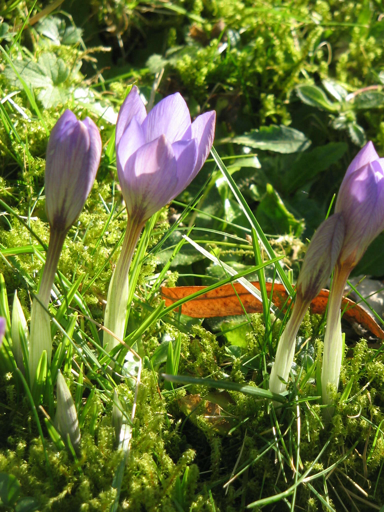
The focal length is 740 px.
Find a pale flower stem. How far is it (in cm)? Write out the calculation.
Position in the image: (41, 302)
Edges: (30, 382), (55, 230)
Apparent size = √((55 - 30)² + (382 - 230)²) = 154 px
True size ≈ 5.0 cm
Distance = focal length × true size / apparent size = 740 × 5.0 / 154 = 24.0 cm
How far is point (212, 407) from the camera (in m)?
0.272
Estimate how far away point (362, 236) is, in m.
0.237
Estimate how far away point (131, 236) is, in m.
0.251
